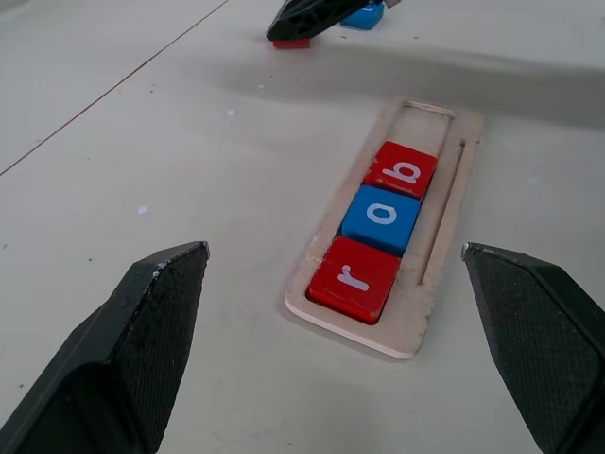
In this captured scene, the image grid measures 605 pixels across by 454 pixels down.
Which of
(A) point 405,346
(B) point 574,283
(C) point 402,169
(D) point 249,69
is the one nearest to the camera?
(B) point 574,283

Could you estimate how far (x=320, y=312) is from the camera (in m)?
0.151

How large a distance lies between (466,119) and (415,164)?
5.6 centimetres

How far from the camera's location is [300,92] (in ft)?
0.813

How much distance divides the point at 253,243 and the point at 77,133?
144mm

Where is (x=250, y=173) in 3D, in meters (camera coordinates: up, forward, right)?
(0.030, 0.206, -0.026)

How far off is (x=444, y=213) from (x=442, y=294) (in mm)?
42

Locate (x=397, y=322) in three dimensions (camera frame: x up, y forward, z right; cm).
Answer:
(-3.7, 14.5, 4.0)

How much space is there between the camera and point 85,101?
244 millimetres

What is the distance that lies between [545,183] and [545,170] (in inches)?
0.43

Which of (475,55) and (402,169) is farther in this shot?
(475,55)

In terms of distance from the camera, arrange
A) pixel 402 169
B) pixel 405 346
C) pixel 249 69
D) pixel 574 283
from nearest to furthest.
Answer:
1. pixel 574 283
2. pixel 405 346
3. pixel 402 169
4. pixel 249 69

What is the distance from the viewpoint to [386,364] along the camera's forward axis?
140mm

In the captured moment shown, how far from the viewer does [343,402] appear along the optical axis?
0.435 ft

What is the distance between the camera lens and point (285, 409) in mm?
134

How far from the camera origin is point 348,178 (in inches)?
7.63

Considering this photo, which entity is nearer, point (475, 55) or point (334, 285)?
point (334, 285)

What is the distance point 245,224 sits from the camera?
18.6 cm

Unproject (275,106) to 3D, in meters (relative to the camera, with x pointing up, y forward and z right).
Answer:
(0.079, 0.241, -0.014)

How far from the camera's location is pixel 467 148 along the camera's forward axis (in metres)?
0.203

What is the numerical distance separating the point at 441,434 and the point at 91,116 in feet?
0.855

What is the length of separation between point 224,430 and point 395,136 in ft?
0.568
